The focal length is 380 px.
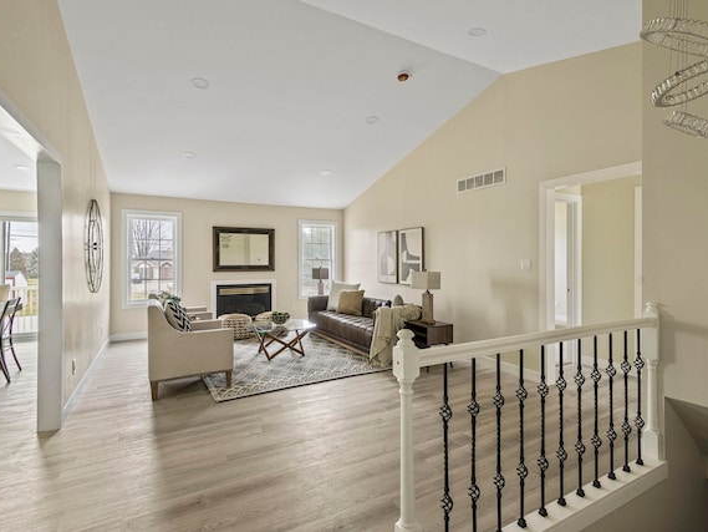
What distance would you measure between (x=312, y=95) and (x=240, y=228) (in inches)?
147

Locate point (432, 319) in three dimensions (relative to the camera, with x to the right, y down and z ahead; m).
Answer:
(1.00, 0.68, 4.81)

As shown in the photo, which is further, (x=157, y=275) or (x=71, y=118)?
(x=157, y=275)

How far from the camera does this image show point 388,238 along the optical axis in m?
6.60

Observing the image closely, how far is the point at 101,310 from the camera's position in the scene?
17.8ft

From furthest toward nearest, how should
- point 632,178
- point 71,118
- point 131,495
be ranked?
point 632,178 > point 71,118 > point 131,495

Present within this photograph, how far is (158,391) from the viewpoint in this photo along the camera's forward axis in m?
3.90

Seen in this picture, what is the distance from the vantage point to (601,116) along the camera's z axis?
3466 mm

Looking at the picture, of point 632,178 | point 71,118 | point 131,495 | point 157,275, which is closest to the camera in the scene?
point 131,495

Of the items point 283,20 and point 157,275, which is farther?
point 157,275

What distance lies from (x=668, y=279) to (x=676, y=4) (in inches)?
66.2

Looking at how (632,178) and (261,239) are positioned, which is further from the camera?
(261,239)

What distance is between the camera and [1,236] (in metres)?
6.34

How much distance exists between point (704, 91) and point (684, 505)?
2709mm

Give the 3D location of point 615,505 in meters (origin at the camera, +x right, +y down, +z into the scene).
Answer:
(1.52, 1.39, 2.16)

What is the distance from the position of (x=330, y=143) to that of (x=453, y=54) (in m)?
2.30

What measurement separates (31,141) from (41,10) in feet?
3.11

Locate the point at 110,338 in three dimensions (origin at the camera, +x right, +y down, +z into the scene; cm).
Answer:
(-400, 119, 637)

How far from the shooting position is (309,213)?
8.06 meters

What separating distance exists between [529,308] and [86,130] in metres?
5.24

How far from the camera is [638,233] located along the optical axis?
4153 millimetres

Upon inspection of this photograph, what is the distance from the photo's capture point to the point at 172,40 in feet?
11.0

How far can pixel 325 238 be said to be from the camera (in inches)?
326
